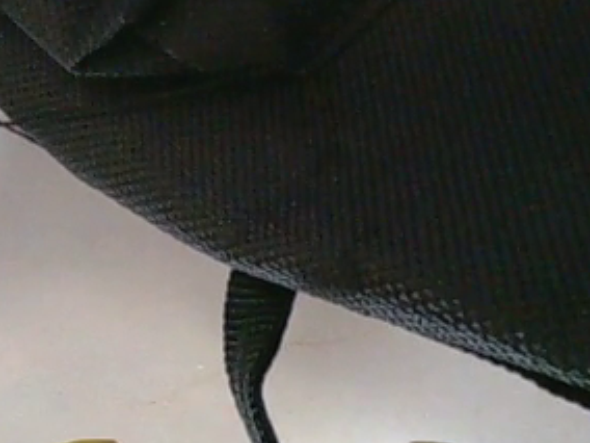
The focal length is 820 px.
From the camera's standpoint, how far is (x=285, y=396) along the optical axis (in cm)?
22.1

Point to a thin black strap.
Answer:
(252, 392)

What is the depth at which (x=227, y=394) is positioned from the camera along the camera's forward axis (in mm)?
232

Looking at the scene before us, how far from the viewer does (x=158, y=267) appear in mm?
240

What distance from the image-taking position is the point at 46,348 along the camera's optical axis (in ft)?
0.873

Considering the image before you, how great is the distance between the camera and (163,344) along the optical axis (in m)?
0.242

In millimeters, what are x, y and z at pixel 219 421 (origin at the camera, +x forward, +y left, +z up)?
(235, 22, -57)

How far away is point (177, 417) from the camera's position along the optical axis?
0.792 ft

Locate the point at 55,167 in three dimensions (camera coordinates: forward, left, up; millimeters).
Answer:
(257, 77, 17)

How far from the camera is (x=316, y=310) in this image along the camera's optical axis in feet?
0.702

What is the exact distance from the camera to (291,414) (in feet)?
0.726
